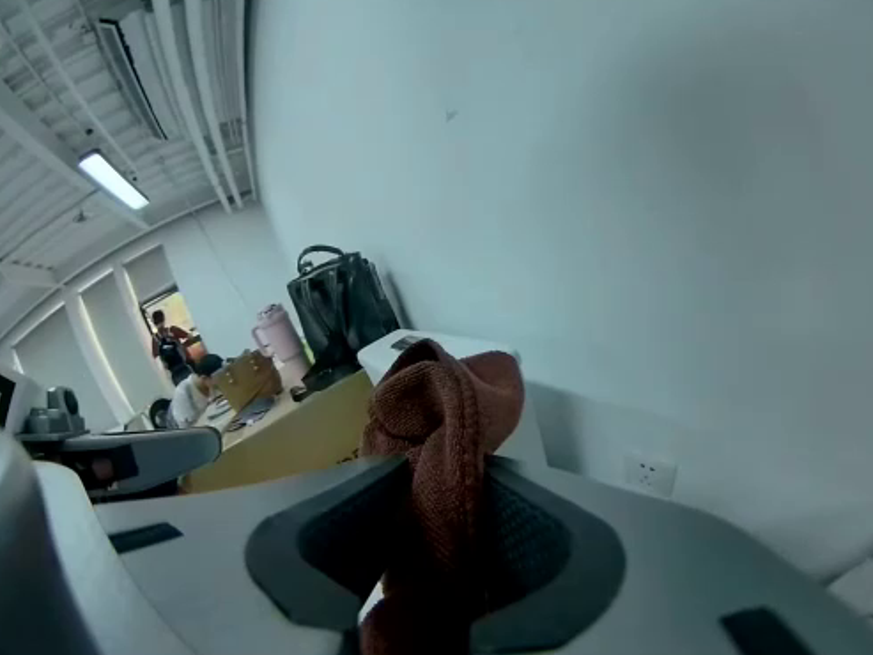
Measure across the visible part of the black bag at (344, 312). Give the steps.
Actual size: about 25.4 cm
Edges: (300, 320), (390, 305)
Size in the image = sqrt((390 - 300)^2 + (320 - 305)^2) = 91 px
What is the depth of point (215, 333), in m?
2.898
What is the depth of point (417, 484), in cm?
9.1
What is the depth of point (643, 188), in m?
0.213
